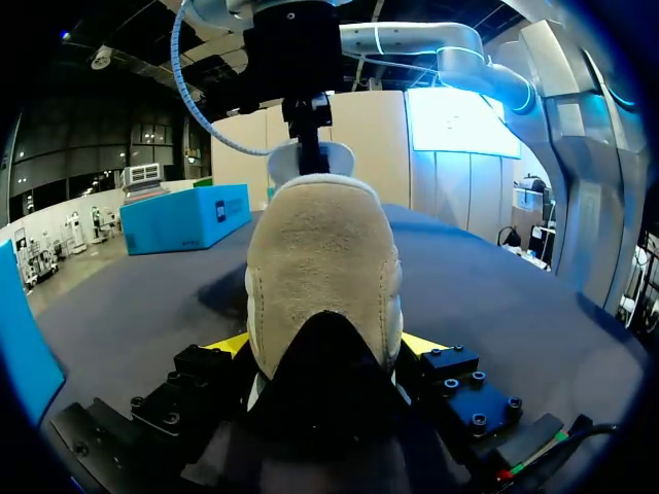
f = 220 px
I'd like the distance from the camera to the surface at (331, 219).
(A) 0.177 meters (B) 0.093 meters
(B) 0.093 meters

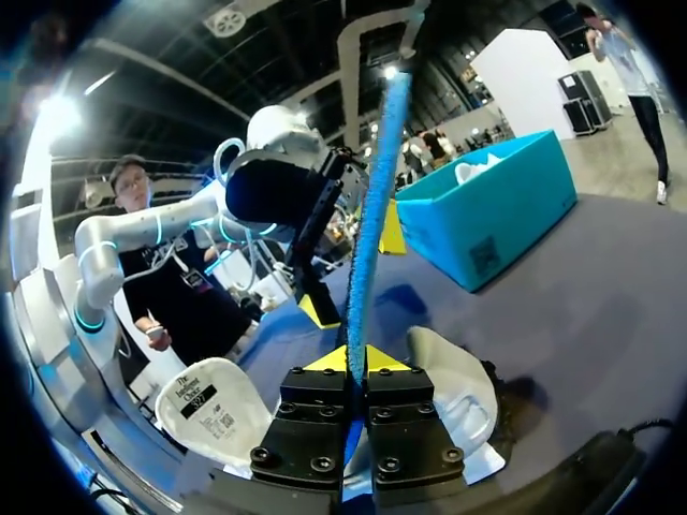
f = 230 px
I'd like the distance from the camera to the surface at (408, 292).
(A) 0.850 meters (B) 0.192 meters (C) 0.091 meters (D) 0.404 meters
(D) 0.404 meters

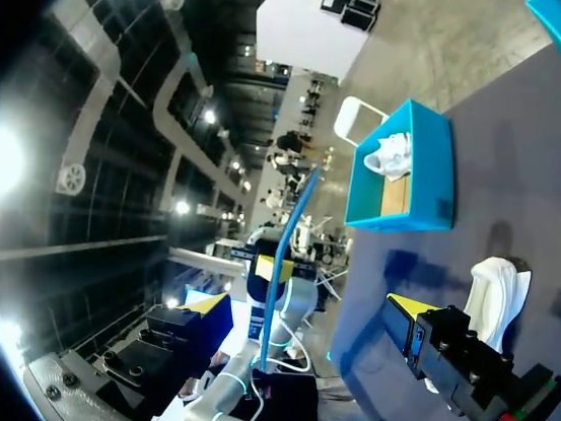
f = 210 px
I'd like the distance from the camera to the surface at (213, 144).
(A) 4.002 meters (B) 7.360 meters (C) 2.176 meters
(B) 7.360 meters

